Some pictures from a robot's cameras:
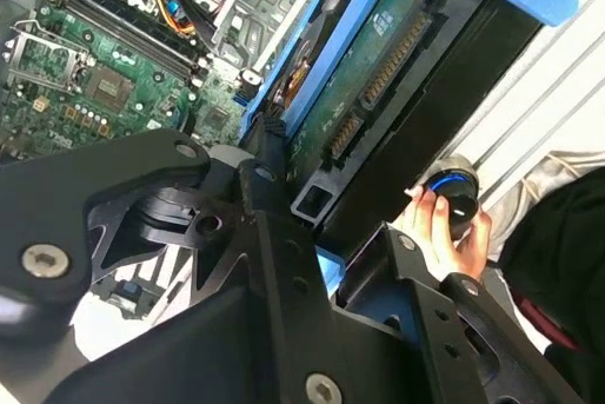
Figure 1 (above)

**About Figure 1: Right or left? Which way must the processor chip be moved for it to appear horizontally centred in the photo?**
right

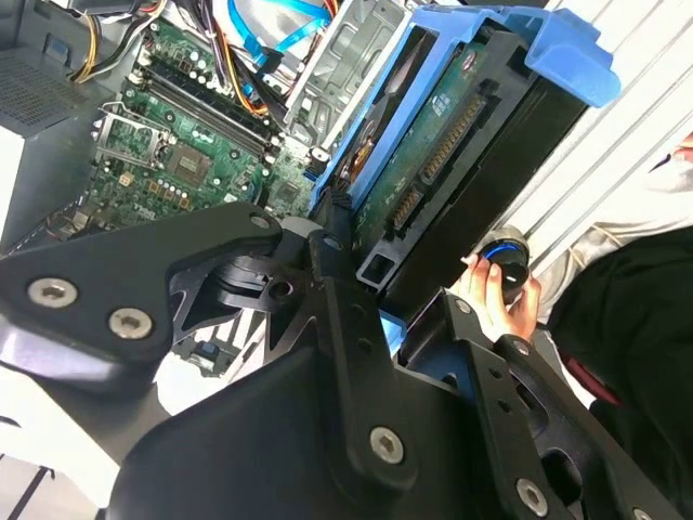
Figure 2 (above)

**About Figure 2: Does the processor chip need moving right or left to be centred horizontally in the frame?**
right

